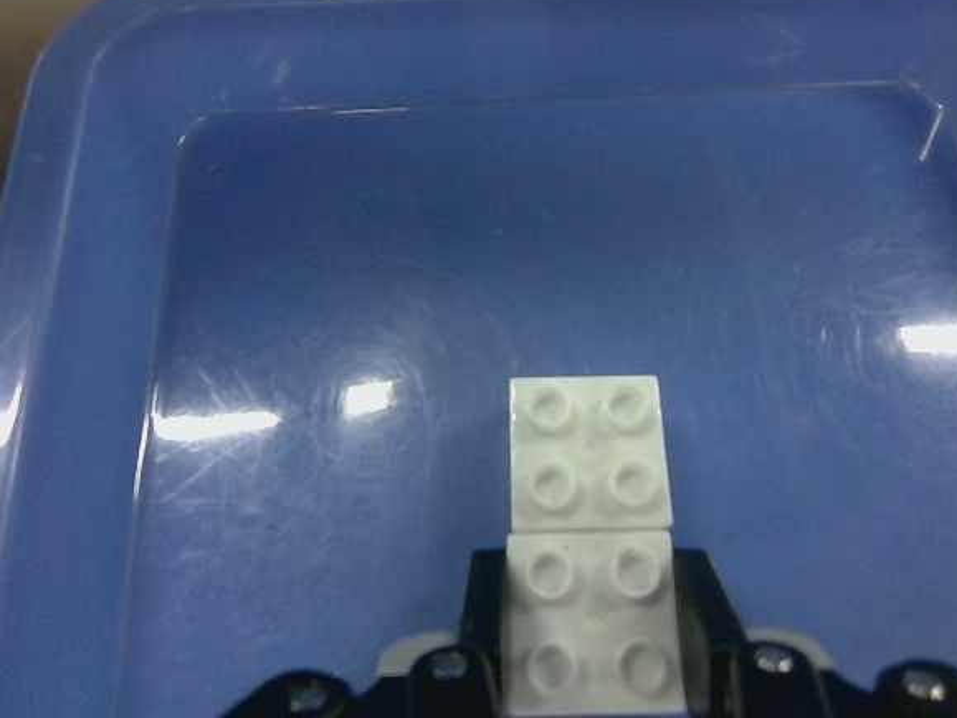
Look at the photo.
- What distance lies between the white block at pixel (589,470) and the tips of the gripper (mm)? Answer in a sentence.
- The white block at pixel (589,470) lies roughly 29 mm from the fingertips.
